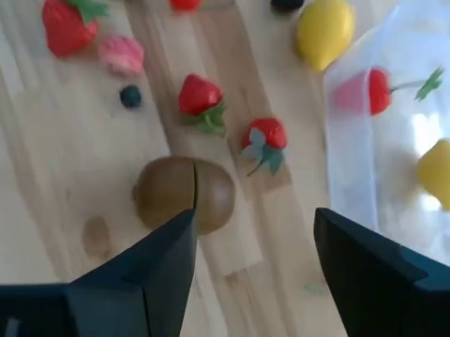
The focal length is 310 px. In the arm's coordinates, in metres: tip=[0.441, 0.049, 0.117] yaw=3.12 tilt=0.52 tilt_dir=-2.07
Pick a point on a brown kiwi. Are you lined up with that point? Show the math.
Brown kiwi: at (183, 196)
Spot straight below the gripper: (212, 210)
Gap right in the image ≈ -0.019 m
Gap up in the image ≈ 0.009 m
Image right, in the arm's axes = (cos(yaw), sin(yaw)) = (cos(3.12), sin(3.12)) = (-1.000, 0.022)
Image up, in the arm's axes = (-sin(yaw), cos(yaw)) = (-0.022, -1.000)
Move = gap right * image right + gap up * image up = -0.019 * (-1.000, 0.022) + 0.009 * (-0.022, -1.000) = (0.019, -0.009) m
Target = tip + move = (0.441, 0.049) + (0.019, -0.009) = (0.460, 0.040) m
Length of the move = sqrt(0.019^2 + (-0.009)^2) = 0.021 m
Lined up (within 0.02 m)? 0.021 >= 0.02, so no
